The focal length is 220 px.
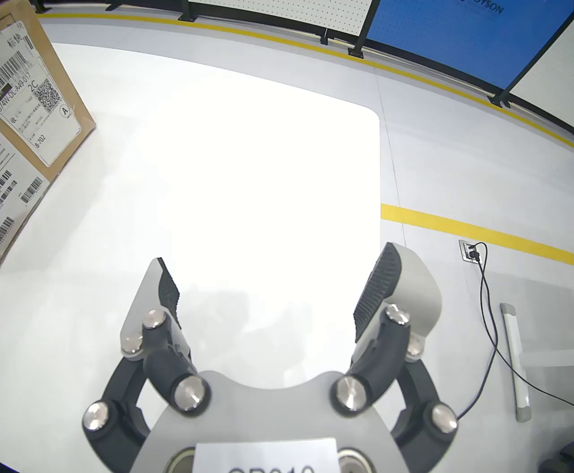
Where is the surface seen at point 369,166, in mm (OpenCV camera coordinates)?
(140, -105, 335)

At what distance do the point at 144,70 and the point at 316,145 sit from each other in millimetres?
347

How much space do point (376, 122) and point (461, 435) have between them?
100.8cm

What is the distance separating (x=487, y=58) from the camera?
5.323 feet

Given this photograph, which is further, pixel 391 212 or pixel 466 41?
pixel 466 41

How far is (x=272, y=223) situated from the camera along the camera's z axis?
0.270 meters

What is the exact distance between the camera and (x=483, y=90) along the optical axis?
1844mm

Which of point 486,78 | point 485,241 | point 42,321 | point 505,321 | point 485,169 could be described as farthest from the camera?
point 486,78

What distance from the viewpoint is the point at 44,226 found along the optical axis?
0.234 m

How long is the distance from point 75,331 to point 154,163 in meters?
0.209

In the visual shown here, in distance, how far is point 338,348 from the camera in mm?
215

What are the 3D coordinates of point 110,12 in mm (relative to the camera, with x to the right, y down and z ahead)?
(-1491, -1975, 1676)

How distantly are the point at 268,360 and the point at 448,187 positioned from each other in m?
1.510

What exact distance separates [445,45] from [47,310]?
2.734m

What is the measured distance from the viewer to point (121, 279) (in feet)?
0.724

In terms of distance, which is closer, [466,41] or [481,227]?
[481,227]

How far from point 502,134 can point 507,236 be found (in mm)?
1093

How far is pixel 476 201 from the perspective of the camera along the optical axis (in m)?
1.229

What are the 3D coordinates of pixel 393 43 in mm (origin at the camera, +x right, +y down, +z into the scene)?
(963, -1628, 1702)

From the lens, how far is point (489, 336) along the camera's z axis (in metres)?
0.837

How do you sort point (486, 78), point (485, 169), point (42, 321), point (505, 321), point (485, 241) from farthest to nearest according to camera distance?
1. point (486, 78)
2. point (485, 169)
3. point (485, 241)
4. point (505, 321)
5. point (42, 321)

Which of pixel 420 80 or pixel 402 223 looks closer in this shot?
pixel 402 223

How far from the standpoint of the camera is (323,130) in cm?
36.1
